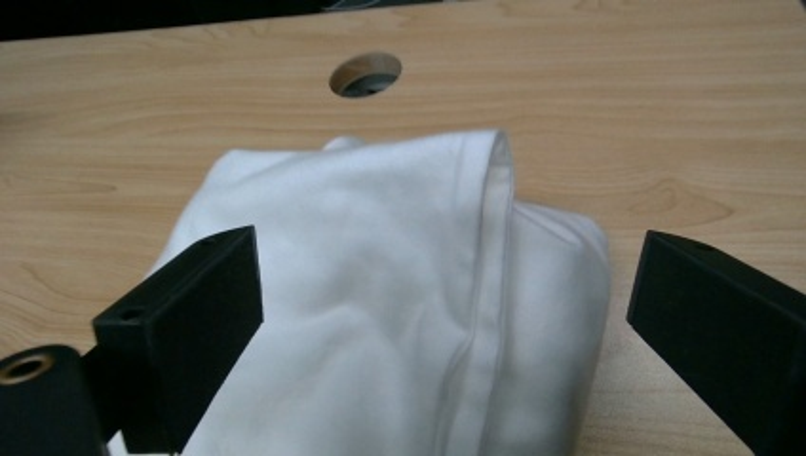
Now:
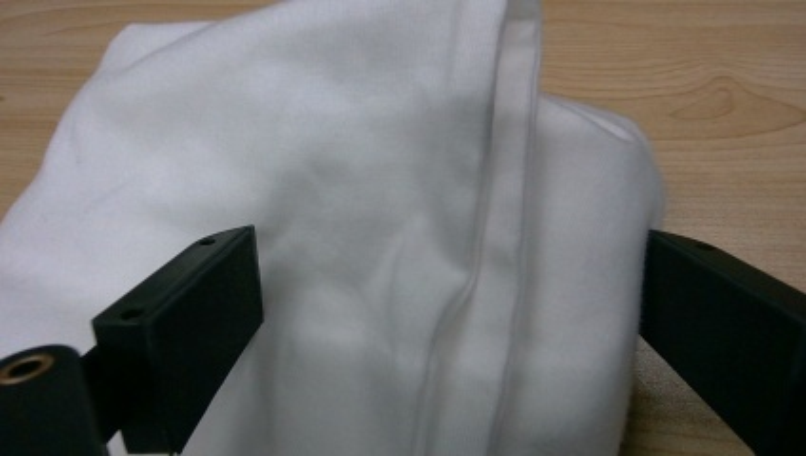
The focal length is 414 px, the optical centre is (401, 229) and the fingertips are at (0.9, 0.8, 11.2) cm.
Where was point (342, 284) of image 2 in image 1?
[383, 337]
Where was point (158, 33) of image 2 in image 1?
[256, 159]
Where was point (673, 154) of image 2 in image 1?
[630, 240]
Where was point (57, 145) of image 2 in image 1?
[179, 235]
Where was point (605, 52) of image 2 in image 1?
[580, 156]
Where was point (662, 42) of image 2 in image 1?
[623, 150]
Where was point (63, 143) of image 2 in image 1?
[183, 234]
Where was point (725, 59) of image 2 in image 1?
[670, 165]
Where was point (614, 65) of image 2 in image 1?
[587, 168]
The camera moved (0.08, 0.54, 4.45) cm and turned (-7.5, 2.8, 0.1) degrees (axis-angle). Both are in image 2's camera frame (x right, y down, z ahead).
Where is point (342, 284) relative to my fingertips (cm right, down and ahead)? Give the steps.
In image 1: (383, 337)
Lens distortion: small, but the parallax is too slight for a reliable depth
Estimated depth ≈ 8.9 cm
Right of the camera = (x - centre x) · depth / focal length = (342 - 401) · 8.9 / 414 = -1.3 cm
Down from the camera = (y - centre y) · depth / focal length = (284 - 229) · 8.9 / 414 = 1.2 cm
From the fingertips = (right, down, depth) - fingertips = (-1.3, 1.2, 8.9) - (0.9, 0.8, 11.2) = (-2.2, 0.4, -2.3) cm
Between the fingers? maybe
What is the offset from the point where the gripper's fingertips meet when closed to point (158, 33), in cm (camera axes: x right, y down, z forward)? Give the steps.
In image 1: (256, 159)
Lens distortion: small
With the camera's turn undone = (256, 159) rotated by (7.5, -2.8, -0.1) degrees = (228, 100)
Disparity in x = 228 - 158 = 70 px
Pixels from centre = 228 - 401 = -173 px
Depth = (focal length · move right - pixels from centre · move ahead) / disparity = (414 · 0.08 - (-173) · 4.45) / 70 = (33.12 - (-769.85)) / 70 = 802.97 / 70 = 11.5 cm
Right of the camera = (x - centre x) · depth / focal length = (158 - 401) · 11.5 / 414 = -6.8 cm
Down from the camera = (y - centre y) · depth / focal length = (33 - 229) · 11.5 / 414 = -5.4 cm
From the fingertips = (right, down, depth) - fingertips = (-6.8, -5.4, 11.5) - (0.9, 0.8, 11.2) = (-7.7, -6.2, 0.3) cm
Between the fingers? no
